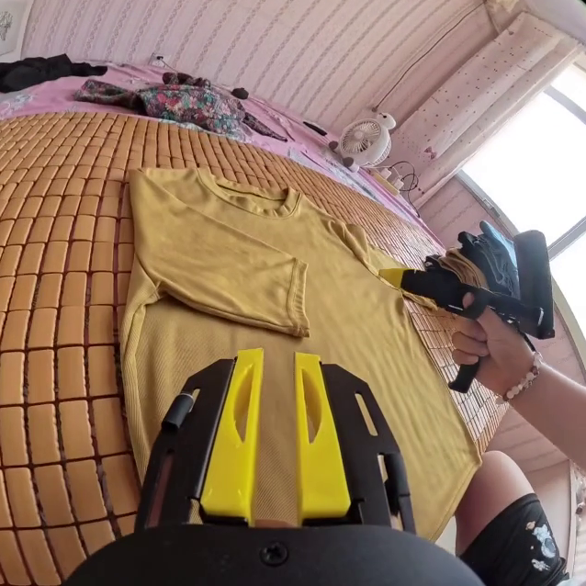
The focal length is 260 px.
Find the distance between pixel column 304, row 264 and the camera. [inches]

About 14.3 inches from the camera.

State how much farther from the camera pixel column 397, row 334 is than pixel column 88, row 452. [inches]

Approximately 11.2 inches.

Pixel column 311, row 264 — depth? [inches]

It's roughly 15.0 inches from the lens.

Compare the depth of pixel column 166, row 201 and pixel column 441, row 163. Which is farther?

Pixel column 441, row 163 is farther.

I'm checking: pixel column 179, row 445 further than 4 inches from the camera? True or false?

False.

